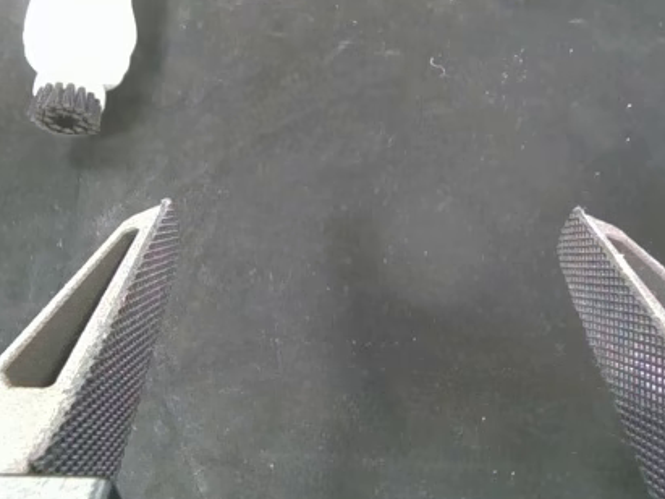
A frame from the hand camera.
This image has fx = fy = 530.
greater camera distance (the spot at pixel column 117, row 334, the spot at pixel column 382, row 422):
spot at pixel column 382, row 422
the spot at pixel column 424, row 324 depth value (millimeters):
247
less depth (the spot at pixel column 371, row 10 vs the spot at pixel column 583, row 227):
spot at pixel column 583, row 227
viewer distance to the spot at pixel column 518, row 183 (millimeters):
264
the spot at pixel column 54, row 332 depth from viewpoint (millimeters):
89
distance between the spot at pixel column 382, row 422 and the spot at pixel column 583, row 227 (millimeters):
148
